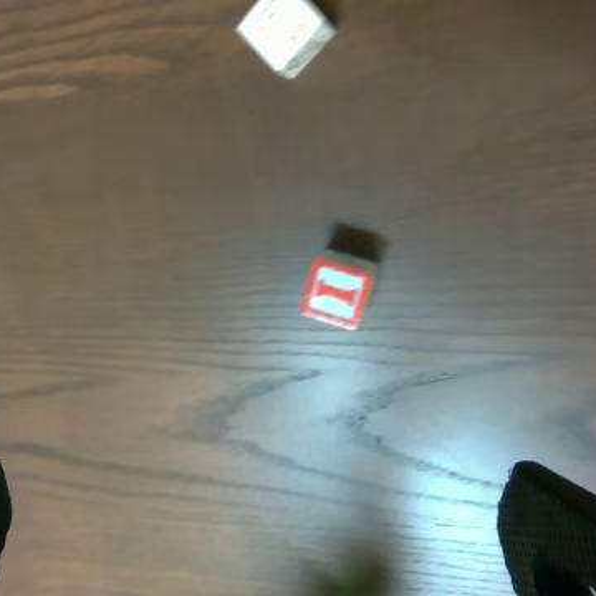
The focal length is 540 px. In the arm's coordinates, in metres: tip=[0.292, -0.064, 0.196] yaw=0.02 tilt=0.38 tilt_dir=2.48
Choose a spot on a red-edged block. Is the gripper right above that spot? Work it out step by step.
Red-edged block: pixel (338, 290)
Going straight down, the gripper lands at: (356, 293)
Error right in the image ≈ -0.009 m
Error up in the image ≈ 0.000 m
Image right, in the arm's axes = (cos(yaw), sin(yaw)) = (cos(0.02), sin(0.02)) = (1.000, 0.020)
Image up, in the arm's axes = (-sin(yaw), cos(yaw)) = (-0.020, 1.000)
Move = error right * image right + error up * image up = -0.009 * (1.000, 0.020) + 0.000 * (-0.020, 1.000) = (-0.009, 0.000) m
New position = tip + move = (0.292, -0.064) + (-0.009, 0.000) = (0.283, -0.064) m
Distance to move = sqrt((-0.009)^2 + 0.000^2) = 0.009 m
Lined up (within 0.02 m)? 0.009 < 0.02, so yes
